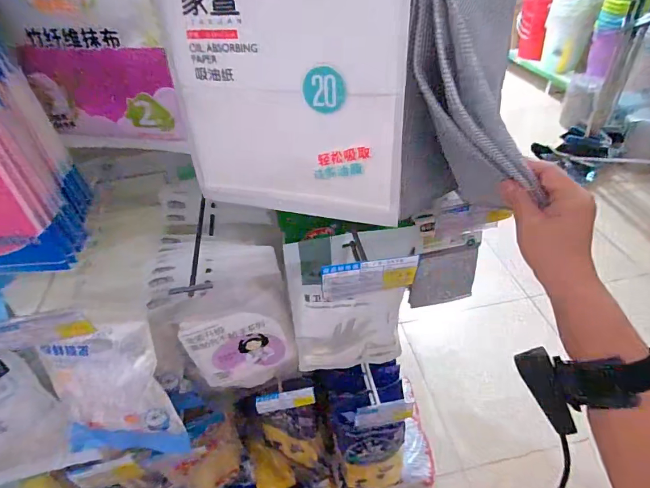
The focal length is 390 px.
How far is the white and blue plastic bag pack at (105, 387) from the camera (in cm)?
53.5
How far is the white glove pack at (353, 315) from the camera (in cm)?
52.9
